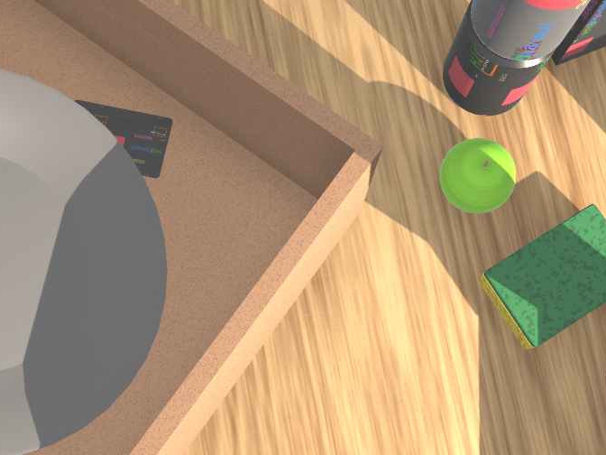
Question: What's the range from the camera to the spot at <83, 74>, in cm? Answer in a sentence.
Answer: The spot at <83, 74> has a depth from the camera of 79.5cm.

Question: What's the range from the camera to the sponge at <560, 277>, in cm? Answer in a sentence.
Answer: The sponge at <560, 277> has a depth from the camera of 73.8cm.

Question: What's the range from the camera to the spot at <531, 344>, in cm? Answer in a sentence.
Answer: The spot at <531, 344> has a depth from the camera of 72.7cm.

